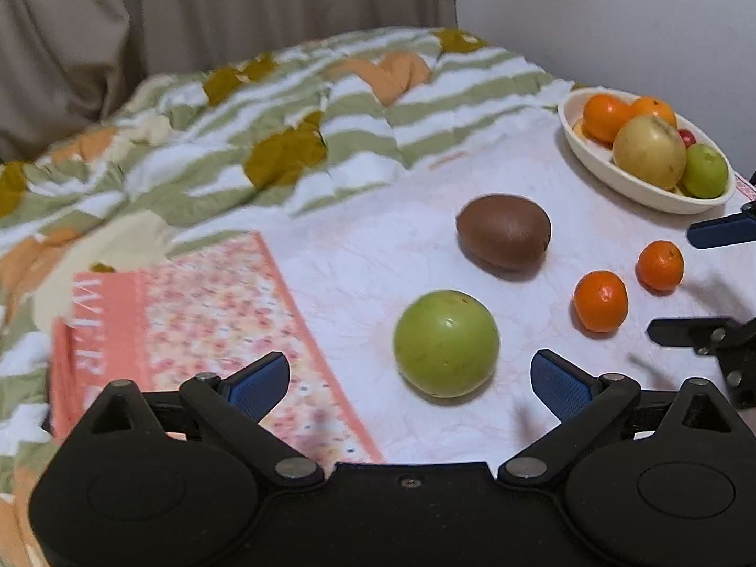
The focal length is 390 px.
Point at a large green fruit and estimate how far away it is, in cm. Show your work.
Position in the image: (447, 342)
Endpoints: (446, 290), (446, 397)
Apparent size = 397 − 290 = 107 px
Physical size ≈ 5.2 cm
Distance from the camera = focal length × physical size ÷ apparent size = 390 × 5.2 ÷ 107 = 19.0 cm
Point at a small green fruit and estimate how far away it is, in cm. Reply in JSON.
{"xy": [706, 171], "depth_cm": 27.2}
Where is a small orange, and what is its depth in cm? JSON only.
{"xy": [601, 302], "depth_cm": 20.5}
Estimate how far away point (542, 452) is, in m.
0.07
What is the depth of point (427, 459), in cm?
18.0
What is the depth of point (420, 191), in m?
0.31
